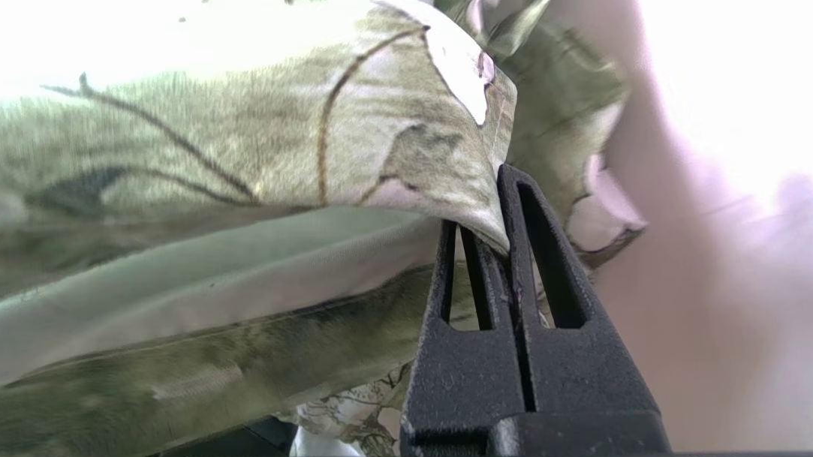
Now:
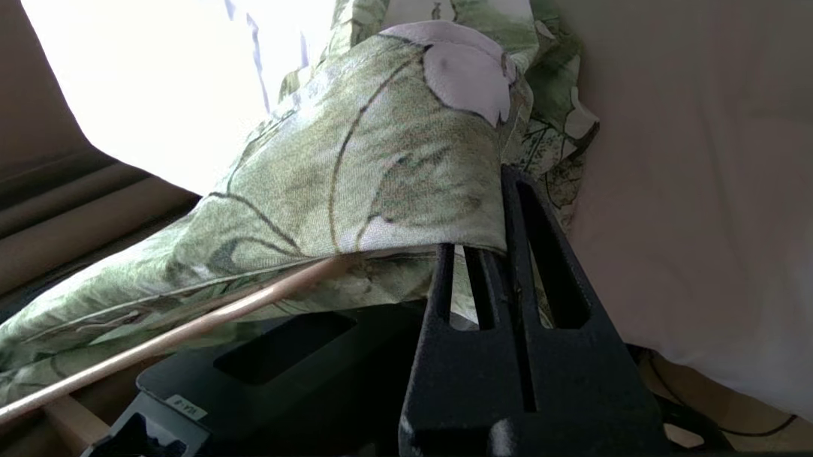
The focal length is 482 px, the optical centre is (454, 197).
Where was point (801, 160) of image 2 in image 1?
out of view
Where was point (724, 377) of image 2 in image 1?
out of view
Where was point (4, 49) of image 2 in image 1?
out of view
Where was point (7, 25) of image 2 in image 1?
out of view
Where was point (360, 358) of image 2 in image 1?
out of view
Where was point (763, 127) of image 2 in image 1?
out of view
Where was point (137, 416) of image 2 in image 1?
out of view
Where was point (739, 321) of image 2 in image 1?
out of view
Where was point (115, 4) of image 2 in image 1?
out of view
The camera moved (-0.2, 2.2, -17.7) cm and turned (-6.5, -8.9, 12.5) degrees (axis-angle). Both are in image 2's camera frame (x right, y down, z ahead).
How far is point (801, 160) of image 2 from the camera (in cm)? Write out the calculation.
Same point in image 1: out of view, so can't triangulate
Depth by eye ≈ 30.2 cm
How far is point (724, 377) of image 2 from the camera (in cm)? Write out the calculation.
Same point in image 1: out of view, so can't triangulate
Depth by eye ≈ 43.0 cm
